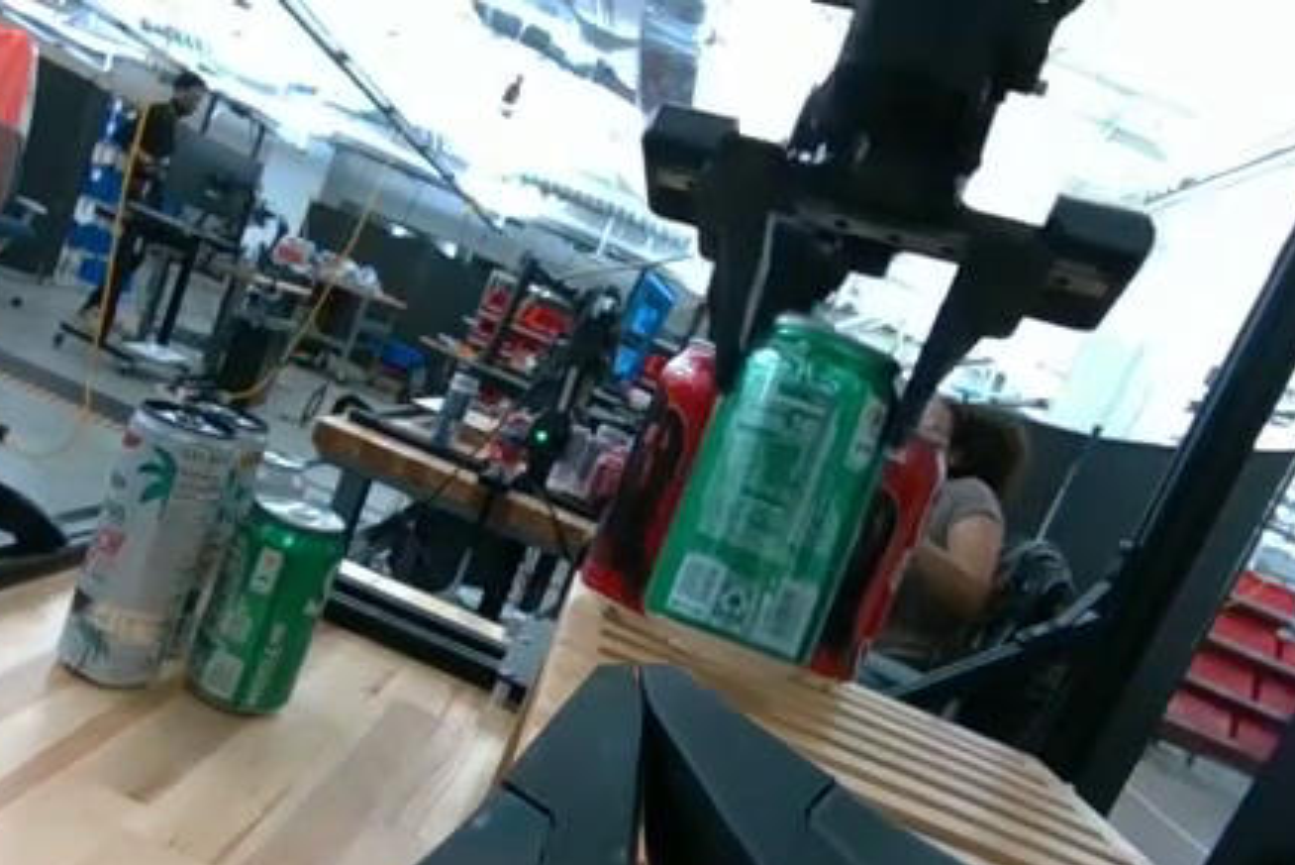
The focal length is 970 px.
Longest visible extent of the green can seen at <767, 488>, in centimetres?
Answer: 11.8 centimetres
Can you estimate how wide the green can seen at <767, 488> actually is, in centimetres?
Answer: 6.5 centimetres
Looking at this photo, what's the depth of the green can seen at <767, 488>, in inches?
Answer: 13.8 inches
